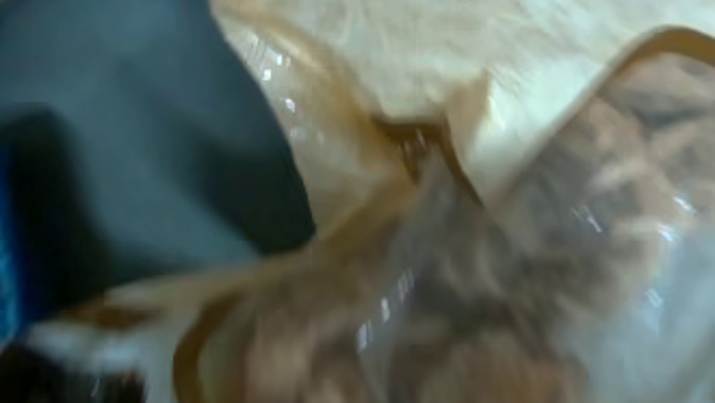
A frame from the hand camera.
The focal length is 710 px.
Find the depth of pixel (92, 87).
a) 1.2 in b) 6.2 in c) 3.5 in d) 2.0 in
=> b
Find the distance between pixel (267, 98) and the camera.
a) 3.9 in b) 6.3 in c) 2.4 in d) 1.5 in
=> b
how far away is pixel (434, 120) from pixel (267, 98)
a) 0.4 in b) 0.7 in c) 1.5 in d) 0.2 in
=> c
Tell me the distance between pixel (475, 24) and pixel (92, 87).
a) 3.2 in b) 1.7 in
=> a
